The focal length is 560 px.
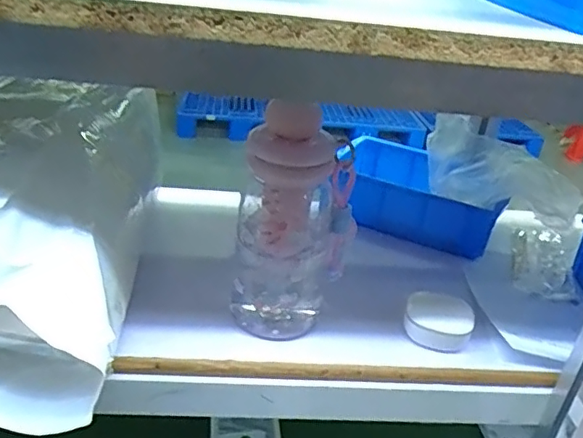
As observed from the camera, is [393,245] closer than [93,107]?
No

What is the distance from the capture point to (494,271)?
1.974 feet

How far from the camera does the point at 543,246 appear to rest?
0.649 meters

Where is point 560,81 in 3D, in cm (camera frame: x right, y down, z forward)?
(16.4, -8.4, 34.4)

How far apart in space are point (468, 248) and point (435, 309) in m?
0.160

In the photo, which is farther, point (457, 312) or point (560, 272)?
point (560, 272)

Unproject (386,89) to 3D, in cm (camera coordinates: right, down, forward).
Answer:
(6.7, -9.1, 39.7)

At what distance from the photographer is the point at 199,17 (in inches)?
10.39

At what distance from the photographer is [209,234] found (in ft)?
2.156

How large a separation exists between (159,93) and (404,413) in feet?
1.367

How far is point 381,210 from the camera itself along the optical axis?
623 millimetres

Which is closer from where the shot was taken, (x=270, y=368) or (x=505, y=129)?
(x=270, y=368)

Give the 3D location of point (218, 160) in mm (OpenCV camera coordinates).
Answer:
(-104, -83, 806)

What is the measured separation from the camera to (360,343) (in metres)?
0.493

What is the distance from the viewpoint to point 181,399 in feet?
1.443

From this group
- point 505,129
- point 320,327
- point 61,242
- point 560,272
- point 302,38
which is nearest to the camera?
point 302,38

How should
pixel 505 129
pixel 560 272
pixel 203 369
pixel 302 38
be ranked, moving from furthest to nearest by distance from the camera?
pixel 505 129 → pixel 560 272 → pixel 203 369 → pixel 302 38

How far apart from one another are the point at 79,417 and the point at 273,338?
0.159 meters

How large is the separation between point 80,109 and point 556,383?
0.473m

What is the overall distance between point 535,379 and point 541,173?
252mm

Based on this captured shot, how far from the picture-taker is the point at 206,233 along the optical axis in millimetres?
657

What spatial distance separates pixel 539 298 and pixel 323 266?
0.253 meters

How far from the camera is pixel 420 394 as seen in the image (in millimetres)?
462
